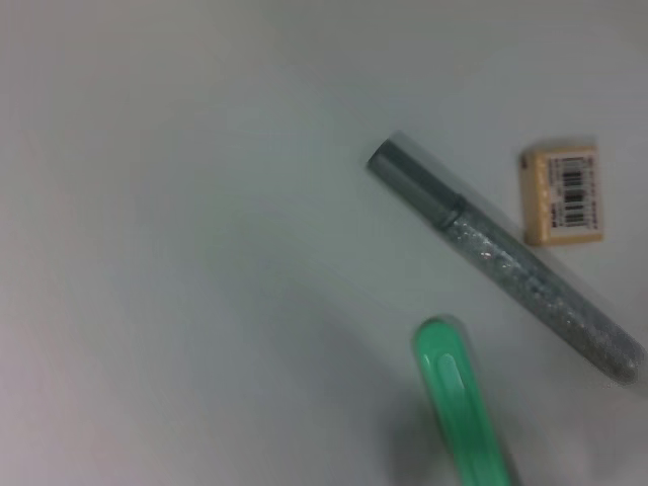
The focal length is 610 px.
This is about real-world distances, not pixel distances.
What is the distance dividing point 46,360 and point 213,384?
0.05 metres

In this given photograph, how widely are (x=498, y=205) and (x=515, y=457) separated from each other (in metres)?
0.09

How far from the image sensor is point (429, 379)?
20.0cm

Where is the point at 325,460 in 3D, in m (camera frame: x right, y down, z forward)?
(-0.002, 0.071, 0.203)

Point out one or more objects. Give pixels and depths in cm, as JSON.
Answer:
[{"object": "eraser", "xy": [564, 193], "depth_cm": 19.9}, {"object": "green art knife", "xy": [461, 406], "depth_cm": 20.0}, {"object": "grey glitter glue stick", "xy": [506, 271], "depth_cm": 19.7}]

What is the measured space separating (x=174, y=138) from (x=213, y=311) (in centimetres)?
5.6

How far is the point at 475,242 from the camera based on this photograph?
0.20 meters

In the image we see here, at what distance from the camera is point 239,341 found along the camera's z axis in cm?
19.8

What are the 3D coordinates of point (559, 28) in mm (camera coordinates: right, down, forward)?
(77, -73, 209)

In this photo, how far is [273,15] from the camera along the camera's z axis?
0.20 meters

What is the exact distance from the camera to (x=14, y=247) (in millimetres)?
189

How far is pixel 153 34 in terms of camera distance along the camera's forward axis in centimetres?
19.3

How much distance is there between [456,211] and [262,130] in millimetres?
67

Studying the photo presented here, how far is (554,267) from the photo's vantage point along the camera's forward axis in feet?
0.69

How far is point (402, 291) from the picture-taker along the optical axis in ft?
0.67
